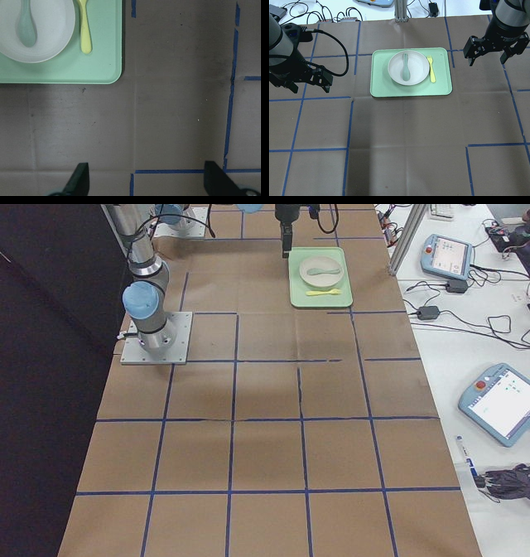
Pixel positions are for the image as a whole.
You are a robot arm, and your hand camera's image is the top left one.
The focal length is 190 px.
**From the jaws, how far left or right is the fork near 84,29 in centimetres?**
11.8 cm to the left

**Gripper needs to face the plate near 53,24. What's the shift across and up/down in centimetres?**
18.7 cm to the left / 19.7 cm up

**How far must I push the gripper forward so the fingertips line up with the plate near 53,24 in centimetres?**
~27.9 cm

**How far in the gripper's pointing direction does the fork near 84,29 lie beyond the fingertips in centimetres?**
~27.7 cm

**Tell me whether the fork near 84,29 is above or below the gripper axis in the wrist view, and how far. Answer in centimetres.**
18.6 cm up

